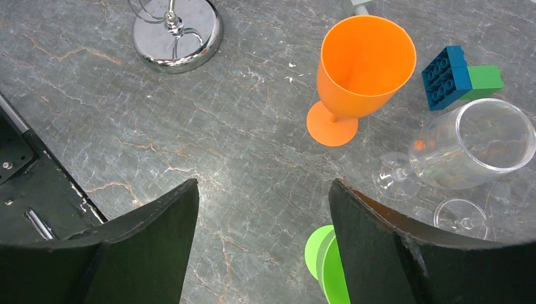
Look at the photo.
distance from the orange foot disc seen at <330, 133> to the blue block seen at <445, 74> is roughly 17 centimetres
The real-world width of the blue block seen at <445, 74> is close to 7 centimetres.
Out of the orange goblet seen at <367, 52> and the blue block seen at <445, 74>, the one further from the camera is the blue block.
